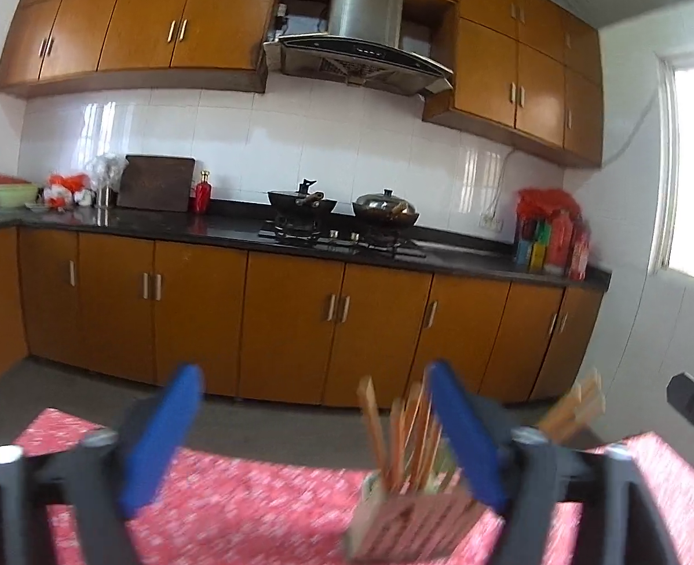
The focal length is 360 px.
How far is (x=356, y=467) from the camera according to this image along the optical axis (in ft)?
4.06

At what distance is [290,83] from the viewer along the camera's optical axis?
1.66 meters

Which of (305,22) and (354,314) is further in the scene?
(305,22)

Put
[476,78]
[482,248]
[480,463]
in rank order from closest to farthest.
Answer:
[480,463], [476,78], [482,248]

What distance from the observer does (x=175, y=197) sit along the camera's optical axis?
1637 millimetres

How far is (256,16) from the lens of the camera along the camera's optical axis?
121.6 centimetres

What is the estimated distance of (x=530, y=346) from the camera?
64.52 inches

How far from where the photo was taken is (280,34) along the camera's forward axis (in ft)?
4.99

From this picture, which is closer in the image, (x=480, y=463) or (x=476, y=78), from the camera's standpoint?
(x=480, y=463)

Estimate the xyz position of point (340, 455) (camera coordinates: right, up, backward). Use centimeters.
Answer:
(-1.5, -68.5, -130.1)

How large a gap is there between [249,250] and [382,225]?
0.61 m

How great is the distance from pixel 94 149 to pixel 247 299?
1.33m

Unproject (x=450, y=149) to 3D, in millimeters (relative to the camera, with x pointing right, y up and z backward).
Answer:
(609, 756, -1890)

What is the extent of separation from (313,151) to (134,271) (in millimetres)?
1072

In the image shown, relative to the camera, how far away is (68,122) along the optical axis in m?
1.46

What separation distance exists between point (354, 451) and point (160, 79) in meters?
1.93

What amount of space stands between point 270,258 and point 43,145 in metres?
1.72

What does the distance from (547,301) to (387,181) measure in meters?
1.06

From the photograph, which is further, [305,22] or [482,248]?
[482,248]

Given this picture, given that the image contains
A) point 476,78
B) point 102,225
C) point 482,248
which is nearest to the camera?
point 102,225

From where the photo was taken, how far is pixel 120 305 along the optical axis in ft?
4.12

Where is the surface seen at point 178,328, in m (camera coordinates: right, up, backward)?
(-0.680, -0.189, -1.327)

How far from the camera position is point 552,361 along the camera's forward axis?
5.580ft
